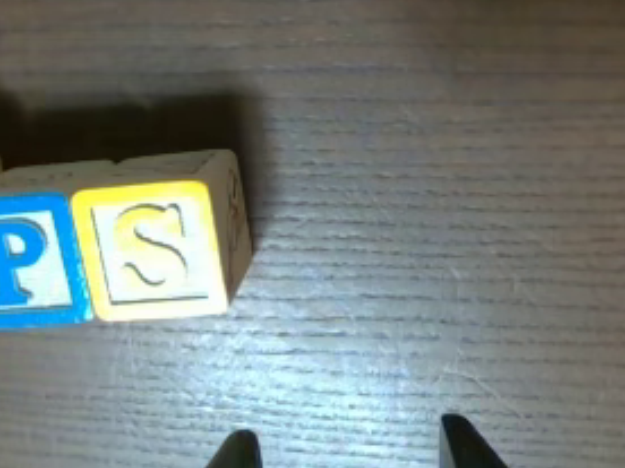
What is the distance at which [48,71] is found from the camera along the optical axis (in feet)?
0.579

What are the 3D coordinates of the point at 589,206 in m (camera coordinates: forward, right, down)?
(0.172, 0.066, -0.006)

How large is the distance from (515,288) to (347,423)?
58mm

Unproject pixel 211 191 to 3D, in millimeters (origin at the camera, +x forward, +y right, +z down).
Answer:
(151, -21, -9)

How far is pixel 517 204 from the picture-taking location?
0.174m

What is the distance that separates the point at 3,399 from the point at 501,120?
6.06 inches

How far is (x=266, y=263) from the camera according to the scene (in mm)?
186

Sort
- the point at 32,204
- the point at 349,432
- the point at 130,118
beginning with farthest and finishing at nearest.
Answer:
1. the point at 349,432
2. the point at 130,118
3. the point at 32,204

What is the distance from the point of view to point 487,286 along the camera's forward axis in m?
0.181

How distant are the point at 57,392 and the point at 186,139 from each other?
0.270 feet

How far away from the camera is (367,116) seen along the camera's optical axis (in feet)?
0.563

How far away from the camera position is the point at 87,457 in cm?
21.0

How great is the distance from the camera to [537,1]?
0.160m

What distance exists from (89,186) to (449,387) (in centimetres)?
10.3

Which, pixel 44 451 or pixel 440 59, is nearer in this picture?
pixel 440 59

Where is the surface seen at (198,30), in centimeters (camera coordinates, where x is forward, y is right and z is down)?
(17.0, -2.6, -4.7)

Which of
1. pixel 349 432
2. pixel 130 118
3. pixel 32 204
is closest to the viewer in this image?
pixel 32 204

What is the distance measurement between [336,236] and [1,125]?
0.087m

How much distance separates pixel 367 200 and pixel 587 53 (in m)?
0.060

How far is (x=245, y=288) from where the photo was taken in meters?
0.189

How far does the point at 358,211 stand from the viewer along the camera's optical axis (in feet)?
0.587

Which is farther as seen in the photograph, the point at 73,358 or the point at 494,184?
the point at 73,358

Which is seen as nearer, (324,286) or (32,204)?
(32,204)
